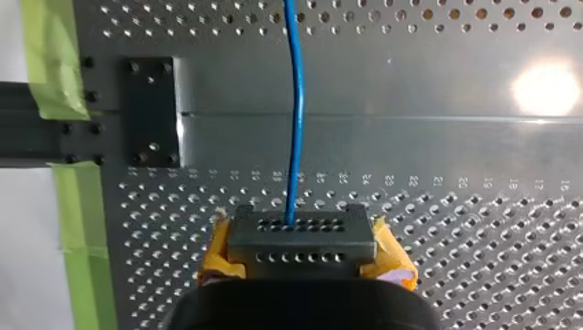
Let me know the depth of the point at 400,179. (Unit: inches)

around 14.1 inches

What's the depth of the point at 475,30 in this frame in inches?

around 12.7 inches

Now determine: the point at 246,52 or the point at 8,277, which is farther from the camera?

the point at 8,277

